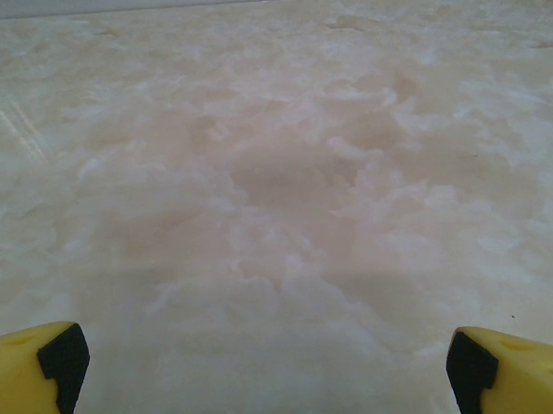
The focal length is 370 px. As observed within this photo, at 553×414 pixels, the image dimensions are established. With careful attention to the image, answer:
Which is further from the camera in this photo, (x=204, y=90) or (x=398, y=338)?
(x=204, y=90)

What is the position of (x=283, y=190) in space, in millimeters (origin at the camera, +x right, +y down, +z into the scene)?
(4, -9, 206)

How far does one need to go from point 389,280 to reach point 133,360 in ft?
0.385

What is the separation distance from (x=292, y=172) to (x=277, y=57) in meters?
0.126

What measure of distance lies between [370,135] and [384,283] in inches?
3.99

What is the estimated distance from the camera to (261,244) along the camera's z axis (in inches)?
7.24

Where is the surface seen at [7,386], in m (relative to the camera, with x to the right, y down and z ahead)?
(-0.051, 0.034, 0.066)

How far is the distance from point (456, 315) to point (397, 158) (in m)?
0.096

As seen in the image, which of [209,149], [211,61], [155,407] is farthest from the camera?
[211,61]

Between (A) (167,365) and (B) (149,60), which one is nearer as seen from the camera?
(A) (167,365)

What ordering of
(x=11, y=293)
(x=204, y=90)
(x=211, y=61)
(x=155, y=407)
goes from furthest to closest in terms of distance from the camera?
(x=211, y=61), (x=204, y=90), (x=11, y=293), (x=155, y=407)

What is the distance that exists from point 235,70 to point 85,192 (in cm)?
14.5

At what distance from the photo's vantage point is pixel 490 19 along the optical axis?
0.322m

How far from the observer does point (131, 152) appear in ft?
0.747

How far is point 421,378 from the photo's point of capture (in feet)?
0.472

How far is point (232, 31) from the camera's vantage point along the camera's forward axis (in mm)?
322

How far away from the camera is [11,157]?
0.748 feet

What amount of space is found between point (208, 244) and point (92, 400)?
0.082 meters

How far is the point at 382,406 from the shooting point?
0.138m

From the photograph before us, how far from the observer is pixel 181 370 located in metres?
0.147

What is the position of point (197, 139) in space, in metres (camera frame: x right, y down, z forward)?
(-0.050, -0.043, 0.234)

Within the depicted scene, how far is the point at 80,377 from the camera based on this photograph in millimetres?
92

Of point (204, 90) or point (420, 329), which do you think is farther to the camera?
point (204, 90)
